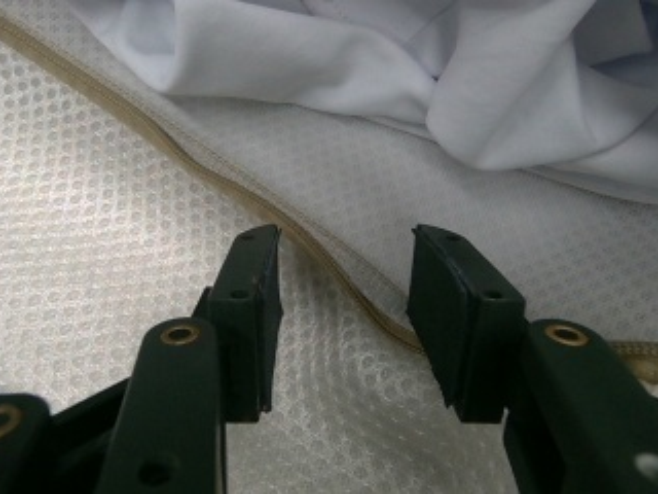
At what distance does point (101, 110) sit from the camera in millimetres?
135

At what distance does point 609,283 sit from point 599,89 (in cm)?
4.6

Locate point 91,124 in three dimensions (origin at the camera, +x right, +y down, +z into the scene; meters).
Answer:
(-0.074, -0.038, 0.135)

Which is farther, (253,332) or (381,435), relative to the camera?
(381,435)

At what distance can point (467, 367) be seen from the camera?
0.07 metres

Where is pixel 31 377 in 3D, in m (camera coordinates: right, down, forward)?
(-0.072, 0.032, 0.104)

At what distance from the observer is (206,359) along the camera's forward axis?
62 mm

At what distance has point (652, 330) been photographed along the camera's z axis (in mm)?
107

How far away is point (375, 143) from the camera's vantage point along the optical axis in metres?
0.14

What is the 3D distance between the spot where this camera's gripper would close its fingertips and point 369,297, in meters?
0.01

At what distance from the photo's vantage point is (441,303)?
82 millimetres

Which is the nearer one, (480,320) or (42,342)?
(480,320)

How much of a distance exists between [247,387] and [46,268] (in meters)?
0.09

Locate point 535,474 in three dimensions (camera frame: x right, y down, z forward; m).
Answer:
(0.029, 0.032, 0.065)

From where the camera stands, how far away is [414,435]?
0.363ft

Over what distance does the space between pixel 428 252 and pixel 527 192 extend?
0.171 ft

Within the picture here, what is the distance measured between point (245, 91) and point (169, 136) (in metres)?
0.03

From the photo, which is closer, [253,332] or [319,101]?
[253,332]

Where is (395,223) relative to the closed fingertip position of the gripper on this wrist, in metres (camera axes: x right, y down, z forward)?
(0.014, -0.013, 0.007)

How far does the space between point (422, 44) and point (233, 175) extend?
65 millimetres

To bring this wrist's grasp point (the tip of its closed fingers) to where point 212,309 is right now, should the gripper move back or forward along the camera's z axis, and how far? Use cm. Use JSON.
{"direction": "back", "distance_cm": 4.2}

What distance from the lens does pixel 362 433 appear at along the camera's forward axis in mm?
119

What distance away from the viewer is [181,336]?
6.8 centimetres

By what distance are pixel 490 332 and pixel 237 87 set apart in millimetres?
96

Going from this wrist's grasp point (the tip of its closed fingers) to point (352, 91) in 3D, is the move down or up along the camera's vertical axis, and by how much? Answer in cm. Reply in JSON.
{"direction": "up", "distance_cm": 5.2}
